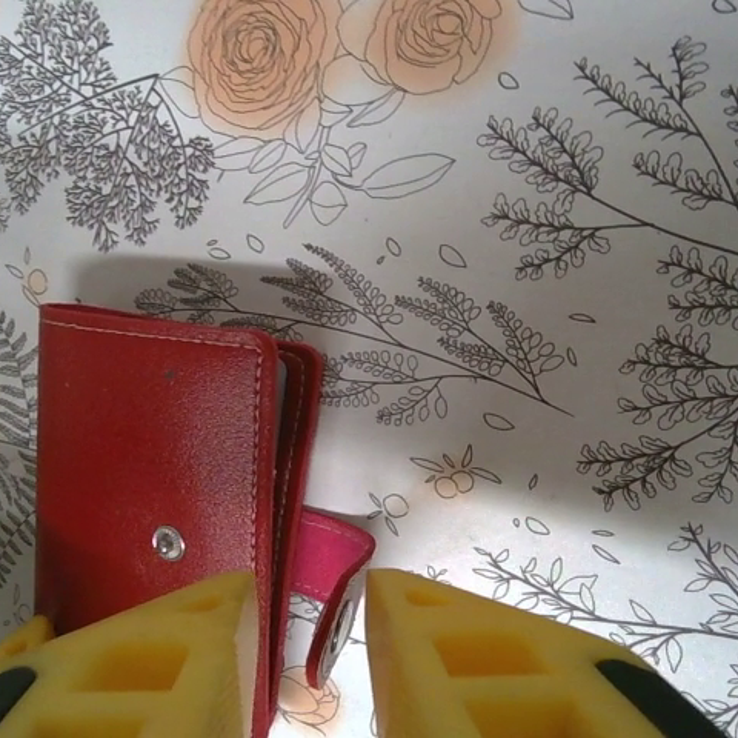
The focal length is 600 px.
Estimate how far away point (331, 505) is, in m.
0.14
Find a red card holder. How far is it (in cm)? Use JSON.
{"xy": [174, 445], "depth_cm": 13.5}
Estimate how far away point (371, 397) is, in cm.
13.9
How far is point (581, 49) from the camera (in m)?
0.12
